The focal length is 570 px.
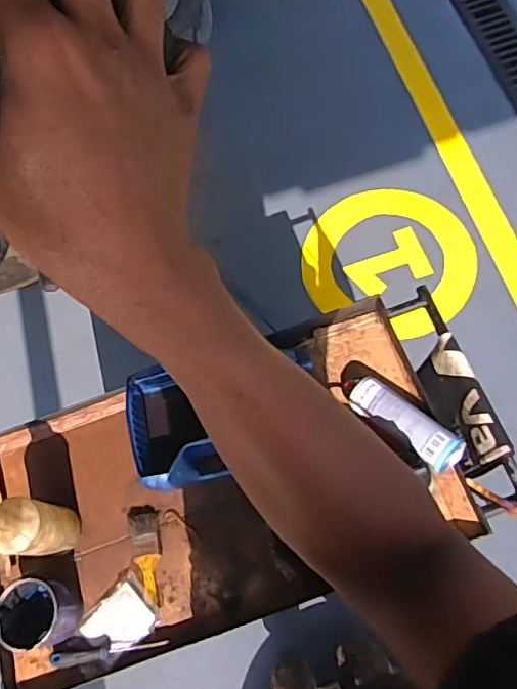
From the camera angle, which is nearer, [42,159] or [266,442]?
[42,159]

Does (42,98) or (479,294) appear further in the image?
(479,294)

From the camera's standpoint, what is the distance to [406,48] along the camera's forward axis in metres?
2.351

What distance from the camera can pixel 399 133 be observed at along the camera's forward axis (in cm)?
215.8

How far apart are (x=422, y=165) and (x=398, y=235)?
29.2cm

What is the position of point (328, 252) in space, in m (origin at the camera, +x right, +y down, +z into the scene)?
(0.247, -0.323, 2.042)

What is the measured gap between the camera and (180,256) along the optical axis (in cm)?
25.1

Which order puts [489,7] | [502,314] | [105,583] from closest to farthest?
[105,583] < [502,314] < [489,7]

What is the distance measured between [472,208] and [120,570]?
1.683m

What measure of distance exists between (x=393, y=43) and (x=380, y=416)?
1960mm

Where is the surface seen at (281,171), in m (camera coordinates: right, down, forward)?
(0.082, -0.624, 2.113)

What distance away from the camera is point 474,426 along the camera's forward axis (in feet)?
3.234

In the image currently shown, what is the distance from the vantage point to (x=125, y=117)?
0.229 meters

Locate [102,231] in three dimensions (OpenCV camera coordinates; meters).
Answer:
(-0.061, -0.044, 0.228)

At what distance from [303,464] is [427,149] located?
6.770ft

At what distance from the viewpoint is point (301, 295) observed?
200.9 cm

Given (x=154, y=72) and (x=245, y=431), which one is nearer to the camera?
(x=154, y=72)

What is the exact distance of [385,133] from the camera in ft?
7.102

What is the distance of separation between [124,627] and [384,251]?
5.000ft

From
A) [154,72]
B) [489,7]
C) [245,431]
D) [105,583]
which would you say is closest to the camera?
[154,72]

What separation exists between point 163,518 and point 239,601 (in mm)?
186

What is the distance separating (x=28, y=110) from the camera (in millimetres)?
213

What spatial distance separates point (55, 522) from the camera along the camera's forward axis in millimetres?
896
